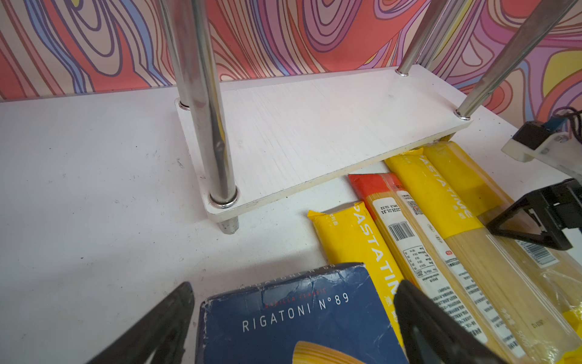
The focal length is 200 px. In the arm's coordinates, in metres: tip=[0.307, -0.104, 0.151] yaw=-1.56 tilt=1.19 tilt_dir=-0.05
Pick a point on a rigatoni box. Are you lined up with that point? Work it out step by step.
Rigatoni box: pixel (299, 324)
Spot straight below the gripper: (275, 324)
Gap right in the picture ≈ 0.018 m
Gap up in the picture ≈ 0.000 m
Picture right, in the arm's axes = (cos(yaw), sin(yaw)) = (cos(-1.56), sin(-1.56)) = (0.011, -1.000)
Picture up, in the arm's axes = (-sin(yaw), cos(yaw)) = (1.000, 0.011)
Move = gap right · picture right + gap up · picture up = 0.018 · (0.011, -1.000) + 0.000 · (1.000, 0.011) = (0.000, -0.018) m
Goal = tip + move = (0.307, -0.104) + (0.000, -0.018) = (0.307, -0.122) m
Length of the move = √(0.000² + (-0.018)²) = 0.018 m
Lined up (within 0.02 m)? 0.018 < 0.02, so yes
